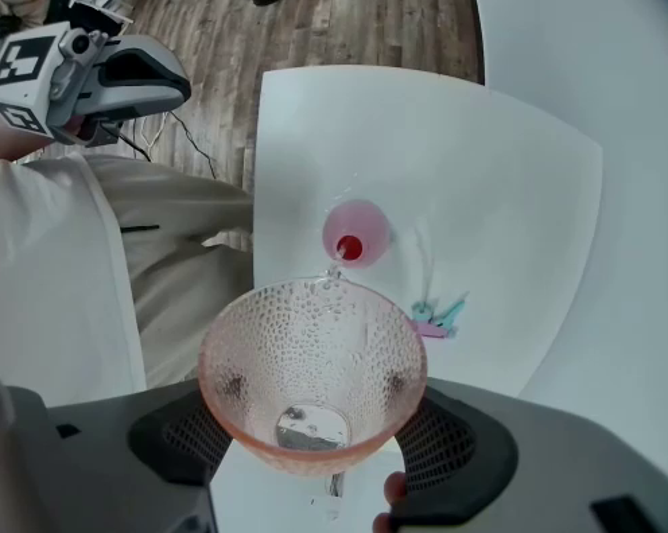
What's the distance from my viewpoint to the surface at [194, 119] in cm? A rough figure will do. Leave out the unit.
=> 100
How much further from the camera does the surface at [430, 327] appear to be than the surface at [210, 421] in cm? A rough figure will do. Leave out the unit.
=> 26
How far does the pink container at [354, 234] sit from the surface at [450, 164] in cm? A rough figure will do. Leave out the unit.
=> 21
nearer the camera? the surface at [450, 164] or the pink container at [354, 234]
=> pink container at [354, 234]
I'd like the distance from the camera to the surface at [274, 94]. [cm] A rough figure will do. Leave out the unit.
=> 26
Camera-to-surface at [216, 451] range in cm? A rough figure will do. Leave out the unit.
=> 6
